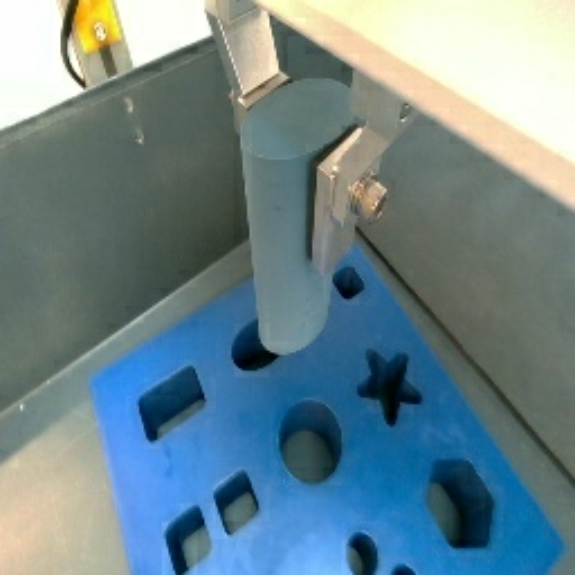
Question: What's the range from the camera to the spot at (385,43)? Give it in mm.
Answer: Approximately 71 mm.

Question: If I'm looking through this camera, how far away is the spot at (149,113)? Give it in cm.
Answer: I'd say 27.4 cm.

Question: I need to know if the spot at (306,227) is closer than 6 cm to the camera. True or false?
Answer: false

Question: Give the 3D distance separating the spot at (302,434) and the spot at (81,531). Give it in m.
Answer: Best guess: 0.171 m.

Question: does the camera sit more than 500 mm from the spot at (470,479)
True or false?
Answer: false

